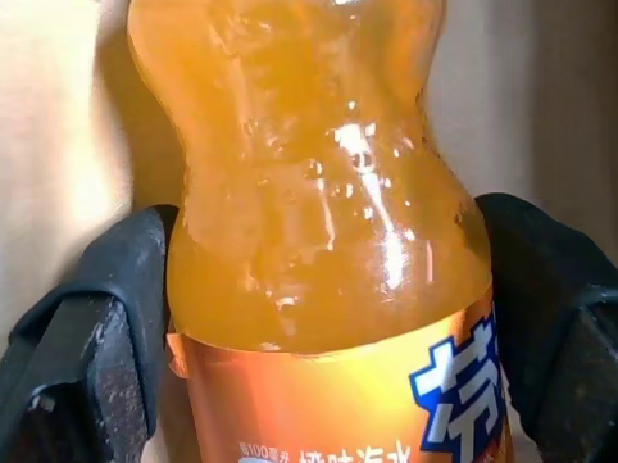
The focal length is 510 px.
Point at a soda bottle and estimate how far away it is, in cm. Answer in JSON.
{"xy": [331, 277], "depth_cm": 7.2}
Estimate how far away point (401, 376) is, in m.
0.069
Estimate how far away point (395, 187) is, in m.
0.077
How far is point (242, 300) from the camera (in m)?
0.075
